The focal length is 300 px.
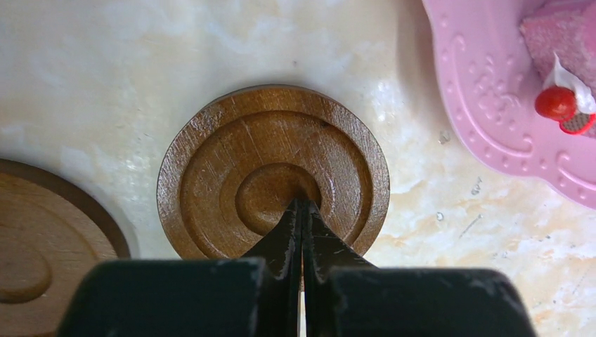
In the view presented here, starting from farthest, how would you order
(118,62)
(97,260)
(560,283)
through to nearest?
(560,283) → (97,260) → (118,62)

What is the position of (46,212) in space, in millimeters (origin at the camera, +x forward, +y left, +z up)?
(133, 114, -19)

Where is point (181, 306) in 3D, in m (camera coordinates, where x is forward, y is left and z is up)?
(0.031, 0.012, -0.014)

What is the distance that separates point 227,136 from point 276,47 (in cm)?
4.3

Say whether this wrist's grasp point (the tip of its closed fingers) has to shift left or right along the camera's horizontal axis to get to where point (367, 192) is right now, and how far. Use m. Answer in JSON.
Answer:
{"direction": "right", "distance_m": 0.031}

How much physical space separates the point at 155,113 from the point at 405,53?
0.371 ft

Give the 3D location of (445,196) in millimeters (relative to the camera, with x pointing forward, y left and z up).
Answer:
(164, -77, -15)

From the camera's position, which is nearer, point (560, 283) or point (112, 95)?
point (112, 95)

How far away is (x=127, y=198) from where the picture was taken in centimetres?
14.4

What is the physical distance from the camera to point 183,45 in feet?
0.402

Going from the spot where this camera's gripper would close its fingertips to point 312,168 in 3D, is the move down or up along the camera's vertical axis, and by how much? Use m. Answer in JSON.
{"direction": "up", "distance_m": 0.019}

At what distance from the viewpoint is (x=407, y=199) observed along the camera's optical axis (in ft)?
0.533

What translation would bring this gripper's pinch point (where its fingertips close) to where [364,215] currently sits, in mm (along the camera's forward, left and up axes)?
(3, -31, -5)

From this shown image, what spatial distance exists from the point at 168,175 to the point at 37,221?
65mm

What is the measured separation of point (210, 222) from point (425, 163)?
0.111m

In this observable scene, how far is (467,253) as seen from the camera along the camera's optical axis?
18.2cm

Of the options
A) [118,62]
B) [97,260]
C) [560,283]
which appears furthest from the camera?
[560,283]

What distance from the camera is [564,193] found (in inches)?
5.92

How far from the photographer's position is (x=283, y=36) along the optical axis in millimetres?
126

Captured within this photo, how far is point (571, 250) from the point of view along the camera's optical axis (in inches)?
7.54

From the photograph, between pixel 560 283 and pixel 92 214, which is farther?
pixel 560 283

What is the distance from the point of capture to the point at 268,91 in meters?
0.126

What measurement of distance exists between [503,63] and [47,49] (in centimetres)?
19.4

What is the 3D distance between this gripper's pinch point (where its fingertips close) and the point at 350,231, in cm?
2.8

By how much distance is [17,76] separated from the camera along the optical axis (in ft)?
0.393

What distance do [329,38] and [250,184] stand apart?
2.86 inches

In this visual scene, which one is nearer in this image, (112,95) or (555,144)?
(112,95)
